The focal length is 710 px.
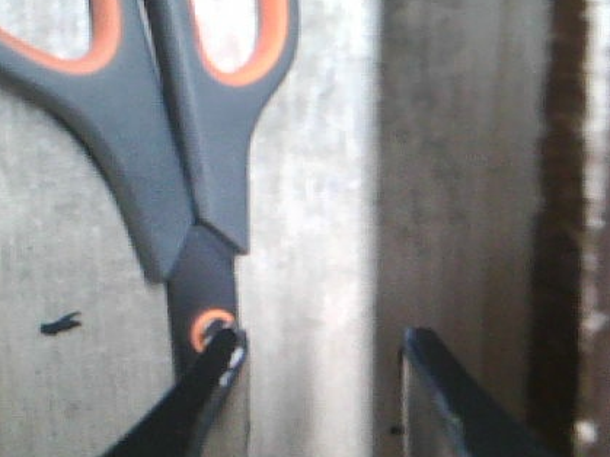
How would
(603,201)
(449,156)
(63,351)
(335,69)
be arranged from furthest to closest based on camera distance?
(449,156)
(335,69)
(63,351)
(603,201)

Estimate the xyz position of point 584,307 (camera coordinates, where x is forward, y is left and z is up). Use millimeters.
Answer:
(112, -44, -13)

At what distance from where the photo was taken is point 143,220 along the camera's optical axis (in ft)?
0.52

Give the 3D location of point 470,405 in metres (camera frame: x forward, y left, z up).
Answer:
(0.092, -0.021, -0.022)

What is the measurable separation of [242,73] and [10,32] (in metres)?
0.05

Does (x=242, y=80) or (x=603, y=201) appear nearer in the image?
(x=603, y=201)

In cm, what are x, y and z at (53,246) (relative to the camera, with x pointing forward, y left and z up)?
(15.4, 5.3, -0.4)

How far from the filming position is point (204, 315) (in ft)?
0.55

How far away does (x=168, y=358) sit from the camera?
0.555 feet

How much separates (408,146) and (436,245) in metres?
0.03

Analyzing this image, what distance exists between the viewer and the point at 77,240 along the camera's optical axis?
157mm

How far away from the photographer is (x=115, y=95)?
0.15m

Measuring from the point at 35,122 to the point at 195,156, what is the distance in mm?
33

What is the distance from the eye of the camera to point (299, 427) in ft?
0.63

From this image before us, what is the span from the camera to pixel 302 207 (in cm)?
18.5

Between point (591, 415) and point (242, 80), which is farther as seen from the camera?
point (242, 80)

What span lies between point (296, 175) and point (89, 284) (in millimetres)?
56

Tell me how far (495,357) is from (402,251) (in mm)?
50

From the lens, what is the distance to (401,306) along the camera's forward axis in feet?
0.66

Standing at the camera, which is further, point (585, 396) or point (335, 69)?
point (335, 69)

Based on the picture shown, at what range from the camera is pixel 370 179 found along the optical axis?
19.3cm

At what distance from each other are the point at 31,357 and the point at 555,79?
11.8cm

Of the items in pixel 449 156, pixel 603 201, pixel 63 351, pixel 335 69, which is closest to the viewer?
pixel 603 201
